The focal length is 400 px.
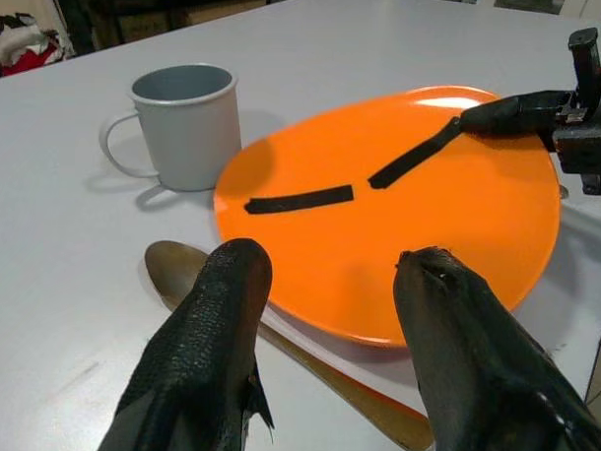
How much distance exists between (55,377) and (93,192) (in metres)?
0.171

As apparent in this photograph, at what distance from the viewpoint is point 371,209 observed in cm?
28.1

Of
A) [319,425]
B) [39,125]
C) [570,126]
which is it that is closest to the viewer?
[319,425]

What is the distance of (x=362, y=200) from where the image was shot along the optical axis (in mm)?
289

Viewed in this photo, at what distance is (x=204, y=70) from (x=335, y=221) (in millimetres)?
172

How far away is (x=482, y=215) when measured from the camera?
25.7cm

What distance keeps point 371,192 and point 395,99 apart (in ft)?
0.343

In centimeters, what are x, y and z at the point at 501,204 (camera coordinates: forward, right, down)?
(25.6, 12.8, -1.3)

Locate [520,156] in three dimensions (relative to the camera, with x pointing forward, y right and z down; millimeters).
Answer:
(271, 148, -47)

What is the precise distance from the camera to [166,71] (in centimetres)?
32.8

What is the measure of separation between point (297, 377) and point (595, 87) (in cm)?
24.1

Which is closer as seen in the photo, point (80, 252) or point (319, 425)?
point (319, 425)

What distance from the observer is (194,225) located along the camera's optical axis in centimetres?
29.7

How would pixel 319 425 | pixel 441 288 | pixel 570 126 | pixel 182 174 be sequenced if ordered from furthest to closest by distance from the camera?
1. pixel 182 174
2. pixel 570 126
3. pixel 319 425
4. pixel 441 288

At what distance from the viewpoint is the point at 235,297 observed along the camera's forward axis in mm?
72

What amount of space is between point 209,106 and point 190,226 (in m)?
0.088

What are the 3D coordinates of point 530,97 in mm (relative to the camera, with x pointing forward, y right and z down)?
(269, 154, -85)

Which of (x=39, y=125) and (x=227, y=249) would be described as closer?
(x=227, y=249)

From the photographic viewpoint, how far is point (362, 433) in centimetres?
18.7

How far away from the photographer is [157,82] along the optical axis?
0.326 meters

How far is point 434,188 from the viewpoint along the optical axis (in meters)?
0.282

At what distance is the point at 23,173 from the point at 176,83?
16.5 cm

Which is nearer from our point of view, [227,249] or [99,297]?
[227,249]
